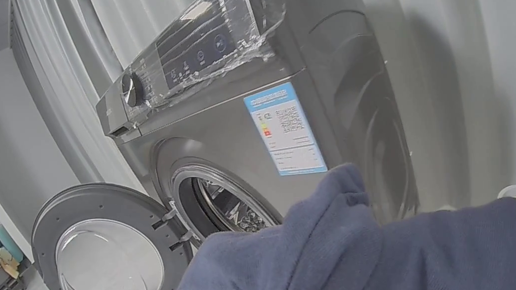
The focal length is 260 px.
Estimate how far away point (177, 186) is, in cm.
54.4
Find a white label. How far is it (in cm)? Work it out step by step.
Location: (277, 113)
Opposite edges: (266, 89), (302, 174)
Size in pixels = sqrt((302 - 266)^2 + (174 - 89)^2) = 92 px
Actual size: about 10.9 cm
Distance from the camera = focal length * actual size / size in pixels = 260 * 10.9 / 92 = 30.8 cm
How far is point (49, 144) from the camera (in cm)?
272.8
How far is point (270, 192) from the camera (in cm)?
37.1
